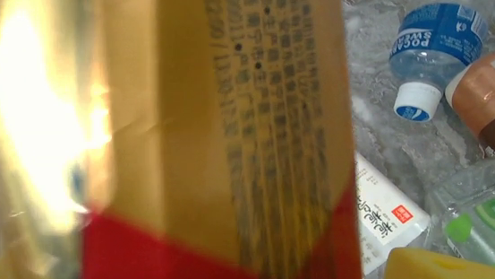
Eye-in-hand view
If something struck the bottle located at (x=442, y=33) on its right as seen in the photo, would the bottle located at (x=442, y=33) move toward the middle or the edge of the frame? The middle.
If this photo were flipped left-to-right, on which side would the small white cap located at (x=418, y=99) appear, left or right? Left.
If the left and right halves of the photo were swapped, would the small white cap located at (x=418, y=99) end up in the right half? No.
